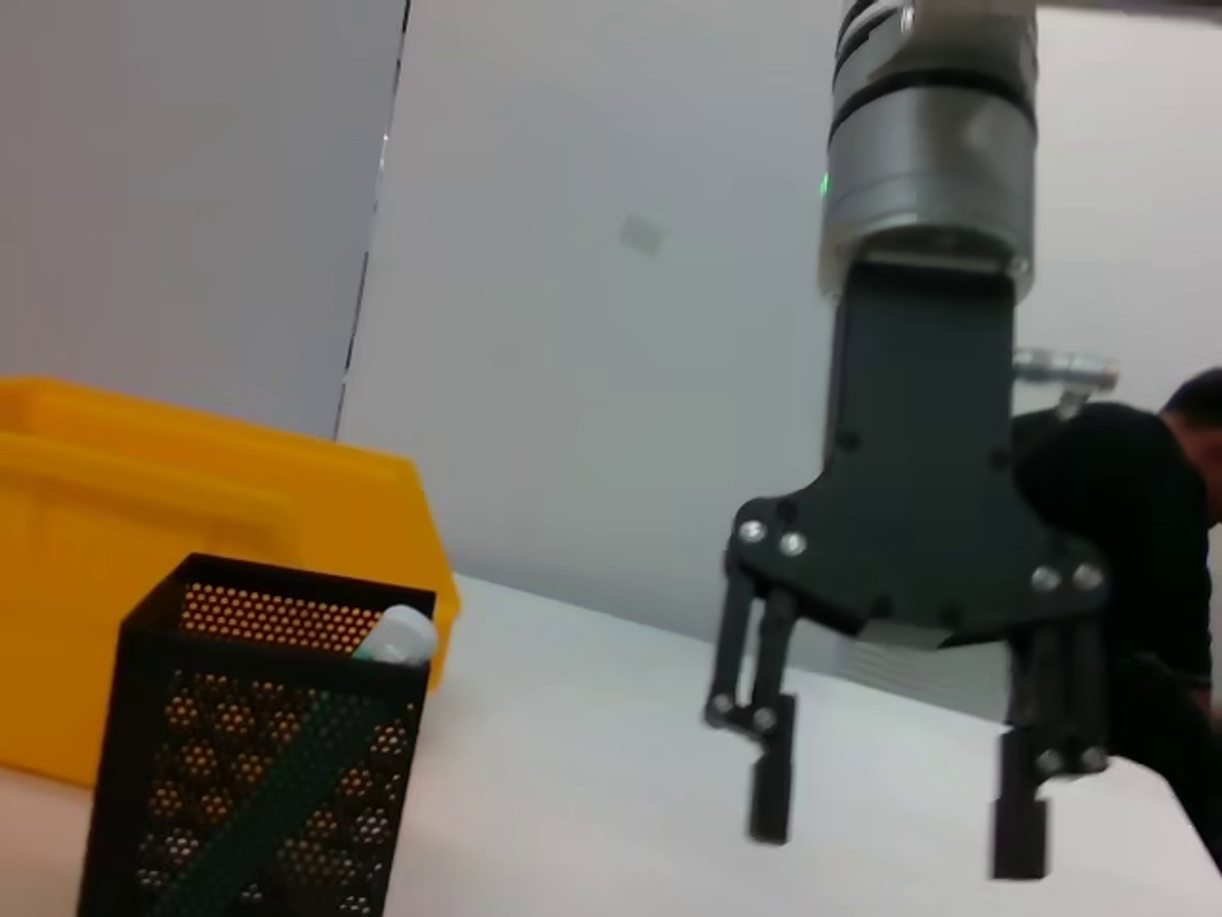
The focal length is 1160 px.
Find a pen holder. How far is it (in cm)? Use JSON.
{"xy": [251, 755], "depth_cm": 26.9}
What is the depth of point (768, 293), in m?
0.833
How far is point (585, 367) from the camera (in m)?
0.856
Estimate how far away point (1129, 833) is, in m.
0.585
